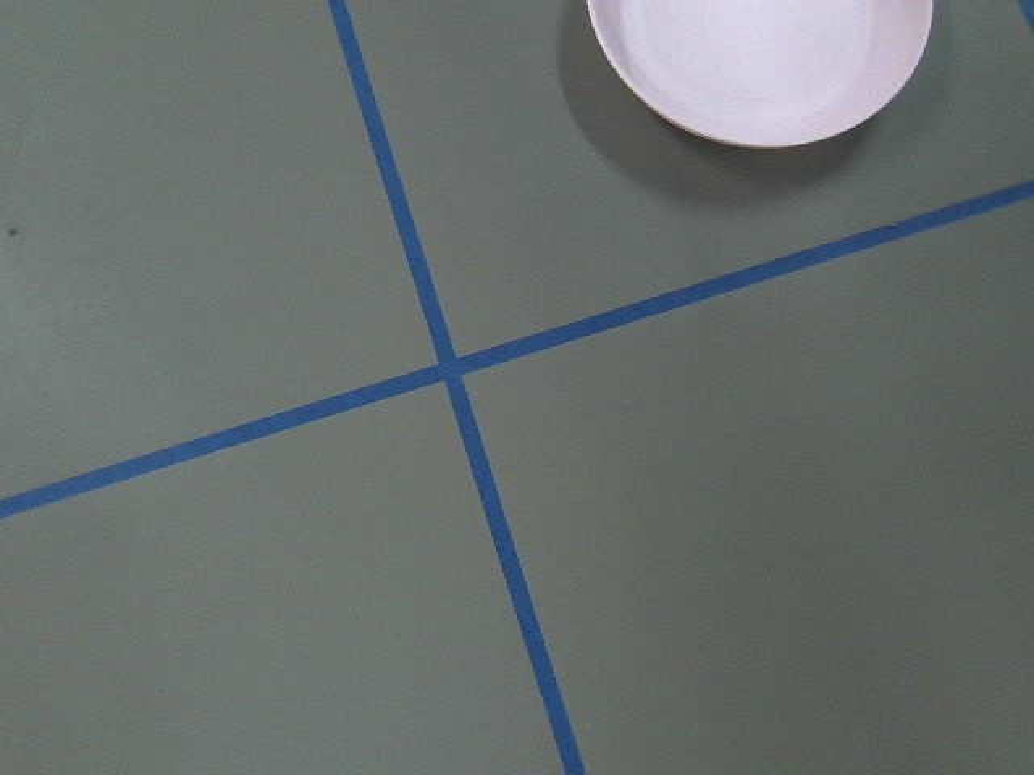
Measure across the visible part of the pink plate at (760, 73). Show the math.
Real span: about 16.5 cm
Edges: (619, 73), (912, 73)
Span in the image = 912 - 619 = 293 px
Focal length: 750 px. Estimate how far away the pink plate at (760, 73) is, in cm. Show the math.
Distance from the camera = focal length * real span / span in the image = 750 * 16.5 / 293 = 42.2 cm
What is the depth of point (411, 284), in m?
0.43
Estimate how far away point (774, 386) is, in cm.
42.4
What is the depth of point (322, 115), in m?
0.44
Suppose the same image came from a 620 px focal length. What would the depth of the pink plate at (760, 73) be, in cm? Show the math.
Distance from the camera = focal length * real span / span in the image = 620 * 16.5 / 293 = 34.9 cm
